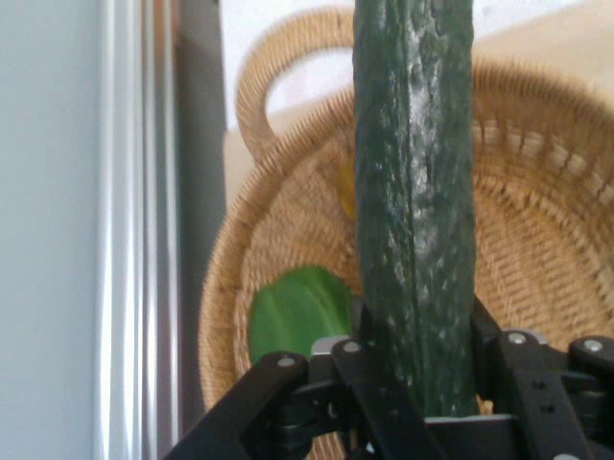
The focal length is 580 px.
I want to know how far the green leaf at (295, 310) is from the camera.
=> 32.0 centimeters
distance from the green leaf at (295, 310) to pixel (555, 227)?
=> 14.6 centimeters
Distance, pixel (267, 164) to pixel (277, 48)?
=> 6.2 centimeters
how far is it pixel (561, 254) to pixel (426, 149)
=> 19.3 centimeters
Depth-wise, pixel (426, 149) or pixel (268, 286): which comes first?
=> pixel (426, 149)
Give me the range from the camera to pixel (277, 48).
=> 30.7 centimeters
From this vantage point, how far off is pixel (555, 227)?
=> 31.0 centimeters
Give the depth of pixel (267, 164) relative to the camera.
=> 32.6 centimeters
